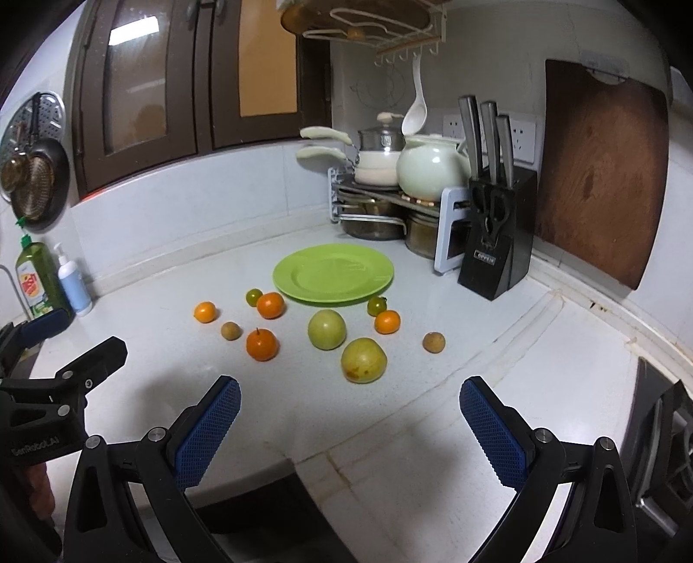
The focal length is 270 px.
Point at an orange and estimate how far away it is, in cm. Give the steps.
Position in the image: (260, 343)
Edge pixels: (262, 328), (262, 361)
Size in the image = 361 − 328 = 33 px
Physical size ≈ 4.0 cm
Distance from the camera = focal length × physical size ÷ size in the image = 270 × 4.0 ÷ 33 = 32.7 cm
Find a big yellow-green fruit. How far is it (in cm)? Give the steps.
Position in the image: (364, 360)
Edge pixels: (350, 342), (375, 380)
Size in the image = √((375 − 350)² + (380 − 342)²) = 45 px
Physical size ≈ 4.9 cm
Distance from the camera = focal length × physical size ÷ size in the image = 270 × 4.9 ÷ 45 = 29.4 cm
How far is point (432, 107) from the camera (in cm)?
54.0
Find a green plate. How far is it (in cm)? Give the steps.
Position in the image: (325, 272)
Edge pixels: (272, 275), (393, 271)
Size in the image = √((393 − 272)² + (275 − 271)²) = 121 px
Physical size ≈ 21.6 cm
Distance from the camera = focal length × physical size ÷ size in the image = 270 × 21.6 ÷ 121 = 48.2 cm
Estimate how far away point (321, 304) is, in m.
0.420
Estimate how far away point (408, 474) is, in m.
0.196
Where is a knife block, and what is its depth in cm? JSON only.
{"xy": [492, 268], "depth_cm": 39.9}
